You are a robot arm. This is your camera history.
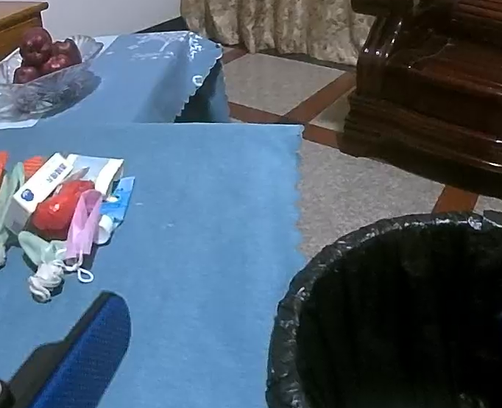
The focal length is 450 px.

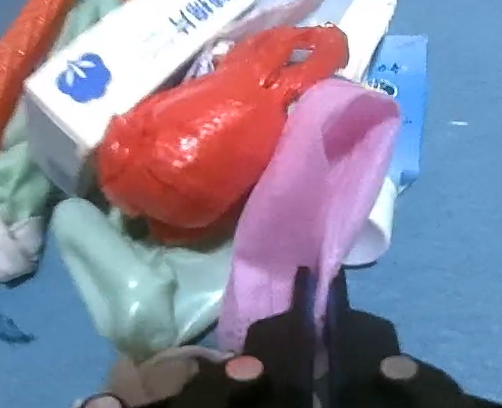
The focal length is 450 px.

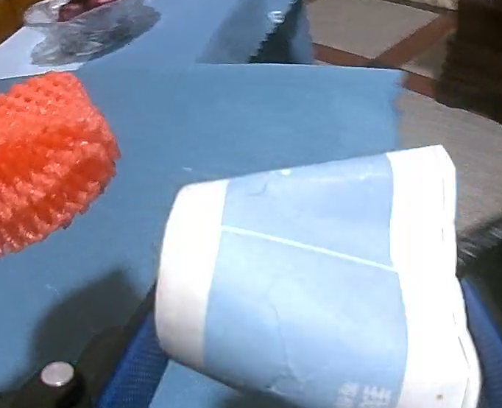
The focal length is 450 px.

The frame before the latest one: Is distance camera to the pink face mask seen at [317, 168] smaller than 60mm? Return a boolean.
False
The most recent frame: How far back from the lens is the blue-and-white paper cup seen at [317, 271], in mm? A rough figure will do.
97mm.
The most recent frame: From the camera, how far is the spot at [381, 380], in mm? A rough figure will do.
88mm.
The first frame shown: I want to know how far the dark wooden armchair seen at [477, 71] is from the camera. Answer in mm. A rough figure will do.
1265mm.
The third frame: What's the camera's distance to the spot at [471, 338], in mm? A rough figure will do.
93mm.
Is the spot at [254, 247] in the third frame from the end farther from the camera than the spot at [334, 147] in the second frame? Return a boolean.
True
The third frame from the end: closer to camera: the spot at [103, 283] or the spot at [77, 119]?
The spot at [103, 283].
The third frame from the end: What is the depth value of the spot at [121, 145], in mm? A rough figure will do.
676mm.
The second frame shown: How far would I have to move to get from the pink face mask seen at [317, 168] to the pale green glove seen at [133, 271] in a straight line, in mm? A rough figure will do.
65mm.
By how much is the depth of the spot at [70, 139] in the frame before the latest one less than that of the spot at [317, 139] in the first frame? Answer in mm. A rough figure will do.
1521mm.
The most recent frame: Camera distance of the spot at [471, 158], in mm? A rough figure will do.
1097mm.
